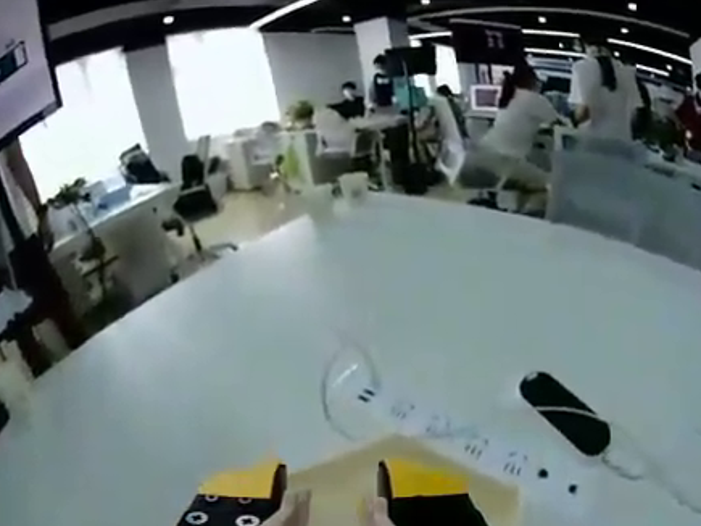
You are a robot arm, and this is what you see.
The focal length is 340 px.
Operator: Given the spot at pixel (460, 157) and the spot at pixel (239, 158), return the one farther from the camera.
Robot: the spot at pixel (239, 158)
Operator: Find the distance between the spot at pixel (168, 87) and the camera. Measure in feet. A rough figure will do.
Robot: 13 ft
Operator: Can you estimate how far the spot at pixel (168, 87) is from the spot at pixel (460, 157), in feet? A rough figure will do.
Robot: 14 ft
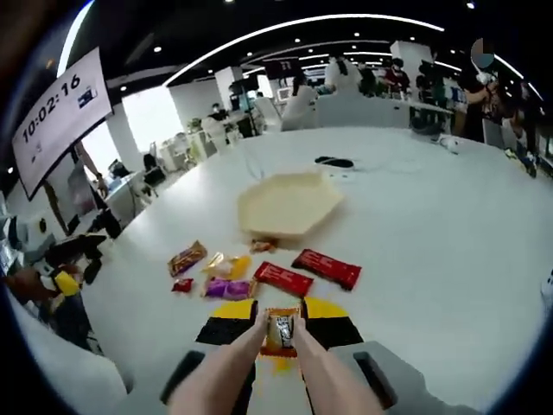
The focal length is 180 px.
Operator: Given the spot at pixel (126, 229) and the spot at pixel (253, 281), return the one farther from the camera.
Robot: the spot at pixel (126, 229)
Operator: Find the distance between the spot at pixel (219, 139) and the camera. Measure in feet. A rough figure will do.
Robot: 3 ft
Operator: Can you estimate how far the spot at pixel (238, 252) is from the spot at pixel (126, 229), in feet? A rough figure will do.
Robot: 2 ft
